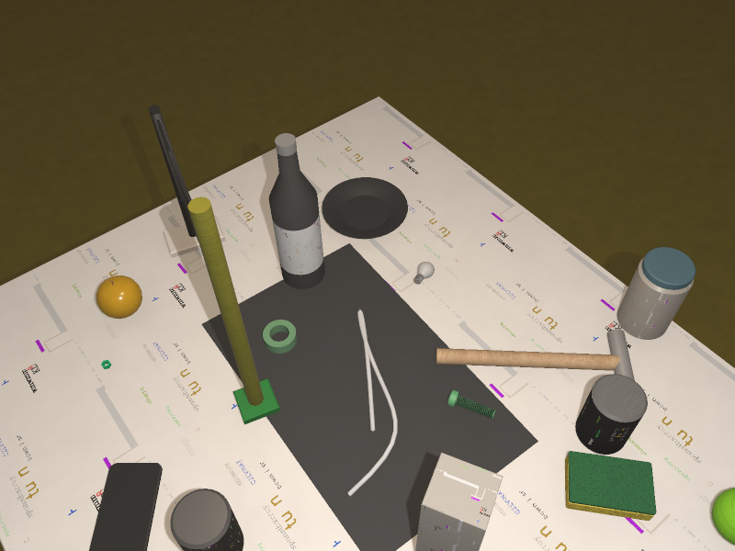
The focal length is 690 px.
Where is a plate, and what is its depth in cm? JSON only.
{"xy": [365, 208], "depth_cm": 131.1}
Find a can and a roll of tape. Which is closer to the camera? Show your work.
Can: pixel (610, 413), depth ≈ 91.8 cm
Roll of tape: pixel (281, 344), depth ≈ 110.2 cm
Depths: 91.8 < 110.2
Closer: can
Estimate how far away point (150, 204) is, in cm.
264.6
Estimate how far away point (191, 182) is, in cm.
272.0
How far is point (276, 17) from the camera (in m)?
3.46
